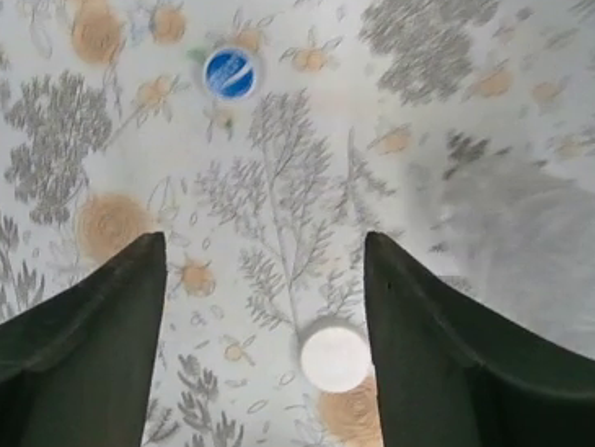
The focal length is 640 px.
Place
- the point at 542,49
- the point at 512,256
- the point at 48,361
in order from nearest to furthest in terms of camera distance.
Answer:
the point at 48,361 → the point at 542,49 → the point at 512,256

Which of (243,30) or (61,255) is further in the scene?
(61,255)

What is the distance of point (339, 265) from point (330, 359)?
0.053 metres

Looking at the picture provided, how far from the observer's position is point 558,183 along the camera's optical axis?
0.344 m

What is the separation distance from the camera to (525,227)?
350 mm

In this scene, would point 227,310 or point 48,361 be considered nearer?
point 48,361

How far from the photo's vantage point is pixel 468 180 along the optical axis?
1.130 feet

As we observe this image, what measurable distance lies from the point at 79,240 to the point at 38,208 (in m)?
0.029

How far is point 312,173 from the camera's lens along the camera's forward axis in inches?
13.61

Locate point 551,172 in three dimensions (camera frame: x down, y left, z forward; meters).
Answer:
(-0.028, -0.134, 0.343)

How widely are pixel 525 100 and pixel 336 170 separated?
0.105 meters

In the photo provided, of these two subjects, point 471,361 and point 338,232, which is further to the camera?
point 338,232

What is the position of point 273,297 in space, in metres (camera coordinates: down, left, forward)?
(0.041, 0.014, 0.362)

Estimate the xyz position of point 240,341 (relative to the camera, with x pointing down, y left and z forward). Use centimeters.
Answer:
(6.6, 3.3, 36.8)

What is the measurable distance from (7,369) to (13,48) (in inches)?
12.18

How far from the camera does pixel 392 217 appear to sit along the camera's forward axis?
35.0cm

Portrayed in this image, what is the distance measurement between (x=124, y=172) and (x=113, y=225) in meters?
0.031

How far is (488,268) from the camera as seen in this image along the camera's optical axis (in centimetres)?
35.5

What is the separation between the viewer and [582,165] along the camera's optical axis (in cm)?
34.2

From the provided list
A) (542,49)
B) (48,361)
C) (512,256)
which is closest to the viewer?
(48,361)

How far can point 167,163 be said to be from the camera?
1.135ft

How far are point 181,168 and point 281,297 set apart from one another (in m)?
0.090

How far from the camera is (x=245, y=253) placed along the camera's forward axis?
0.356 metres
